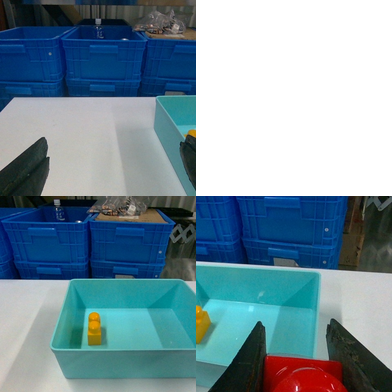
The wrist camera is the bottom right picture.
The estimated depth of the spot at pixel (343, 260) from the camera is 42.3 inches.
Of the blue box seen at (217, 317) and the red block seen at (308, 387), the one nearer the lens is the red block.
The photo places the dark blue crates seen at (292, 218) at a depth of 23.8 inches.
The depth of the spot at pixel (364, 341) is 16.7 inches.
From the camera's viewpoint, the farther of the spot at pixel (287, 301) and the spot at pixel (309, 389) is the spot at pixel (287, 301).
